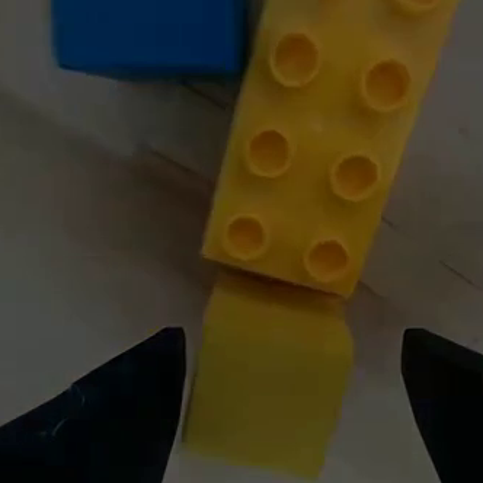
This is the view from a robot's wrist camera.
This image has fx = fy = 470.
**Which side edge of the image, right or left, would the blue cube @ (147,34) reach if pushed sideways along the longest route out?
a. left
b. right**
b

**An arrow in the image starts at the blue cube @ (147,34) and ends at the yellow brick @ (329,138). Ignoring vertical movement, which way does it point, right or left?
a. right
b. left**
a

